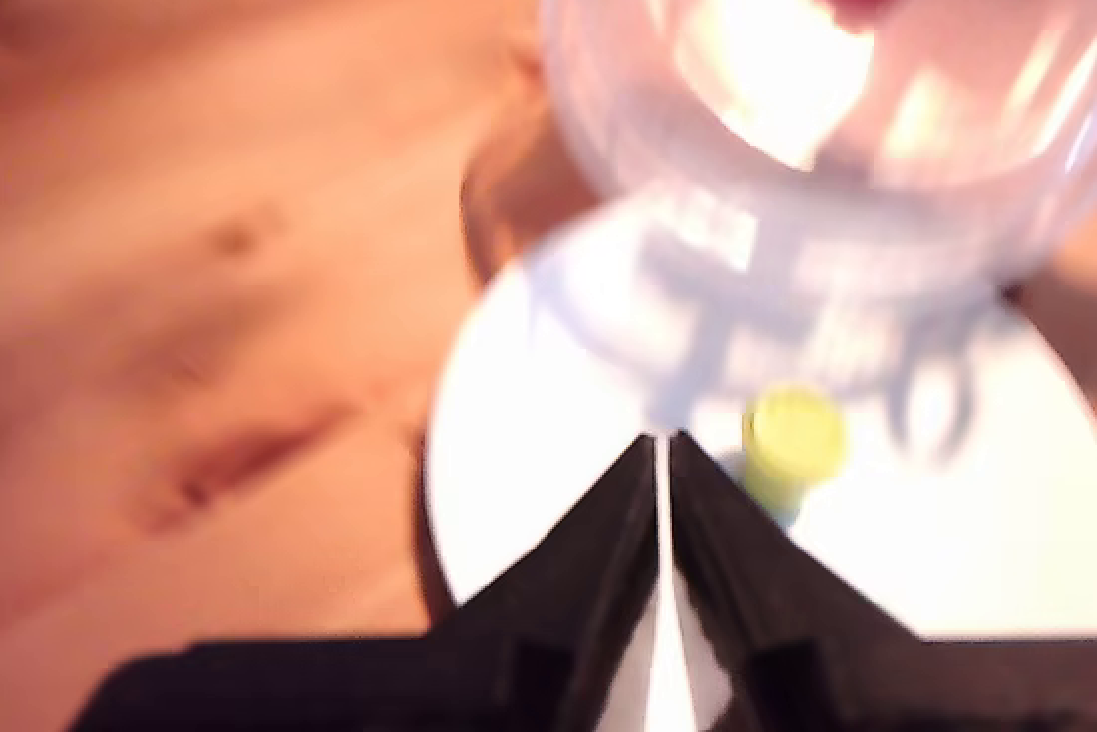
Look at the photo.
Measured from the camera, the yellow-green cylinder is twenty-four centimetres away.
